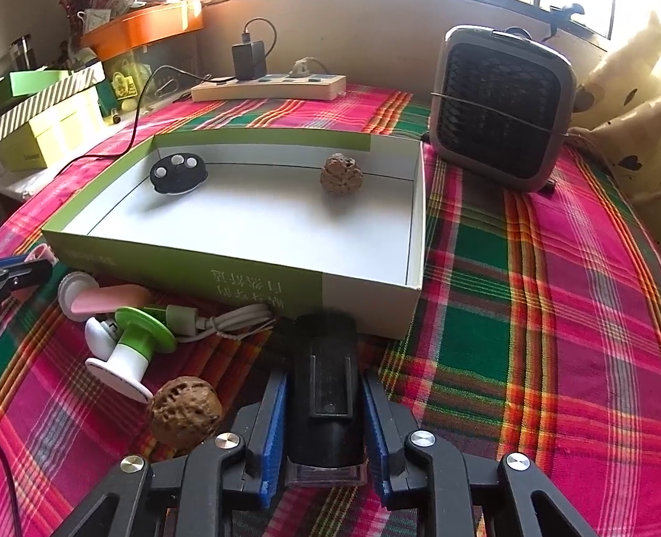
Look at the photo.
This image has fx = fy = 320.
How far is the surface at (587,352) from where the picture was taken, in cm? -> 13.1 cm
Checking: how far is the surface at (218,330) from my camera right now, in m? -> 0.135 m
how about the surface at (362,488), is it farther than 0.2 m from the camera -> no
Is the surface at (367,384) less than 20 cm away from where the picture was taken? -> yes
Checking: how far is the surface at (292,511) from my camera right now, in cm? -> 8.8 cm
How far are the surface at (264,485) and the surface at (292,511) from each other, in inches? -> 1.7 in
